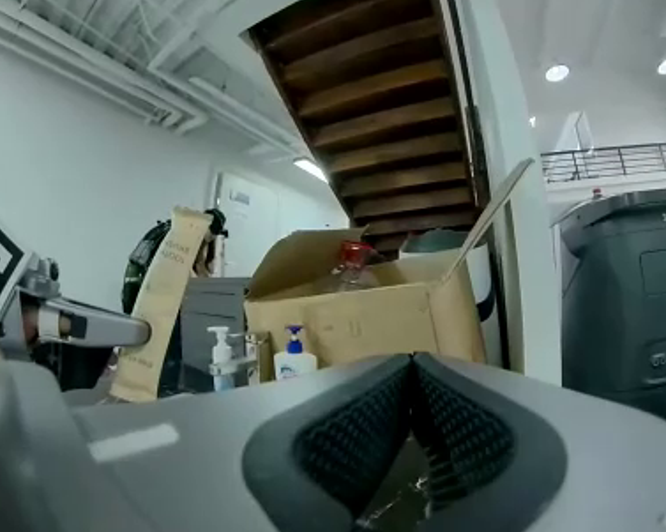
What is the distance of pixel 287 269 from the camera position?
793 millimetres

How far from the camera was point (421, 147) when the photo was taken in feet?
5.913

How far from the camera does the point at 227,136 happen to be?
9.340 feet

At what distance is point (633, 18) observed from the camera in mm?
1275

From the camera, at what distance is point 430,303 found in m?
0.429

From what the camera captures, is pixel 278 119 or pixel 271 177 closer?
pixel 278 119

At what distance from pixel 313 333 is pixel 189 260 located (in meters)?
0.332

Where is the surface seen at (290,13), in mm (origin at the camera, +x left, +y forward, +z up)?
(402, 1358, 1604)

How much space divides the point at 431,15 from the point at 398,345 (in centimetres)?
177.8

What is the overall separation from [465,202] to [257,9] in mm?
2043

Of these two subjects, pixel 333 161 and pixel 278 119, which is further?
pixel 278 119

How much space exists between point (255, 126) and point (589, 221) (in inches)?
107.52

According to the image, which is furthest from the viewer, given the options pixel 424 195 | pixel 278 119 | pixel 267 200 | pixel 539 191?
pixel 267 200

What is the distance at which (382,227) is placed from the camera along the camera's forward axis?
2.608 meters

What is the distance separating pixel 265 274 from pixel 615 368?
3.283 feet

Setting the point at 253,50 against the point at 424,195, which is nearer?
the point at 253,50

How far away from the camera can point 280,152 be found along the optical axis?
302.0 cm

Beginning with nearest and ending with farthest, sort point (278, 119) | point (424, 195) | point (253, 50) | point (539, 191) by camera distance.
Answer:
point (539, 191), point (253, 50), point (424, 195), point (278, 119)

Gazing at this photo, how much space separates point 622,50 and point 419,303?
6382 millimetres

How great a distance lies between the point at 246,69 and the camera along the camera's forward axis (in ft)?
5.625

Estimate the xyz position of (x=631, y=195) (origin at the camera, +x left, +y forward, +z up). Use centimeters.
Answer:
(-78.0, 40.6, 16.9)

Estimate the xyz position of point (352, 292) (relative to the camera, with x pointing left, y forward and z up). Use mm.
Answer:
(-36, 515, -51)

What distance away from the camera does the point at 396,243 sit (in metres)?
2.629
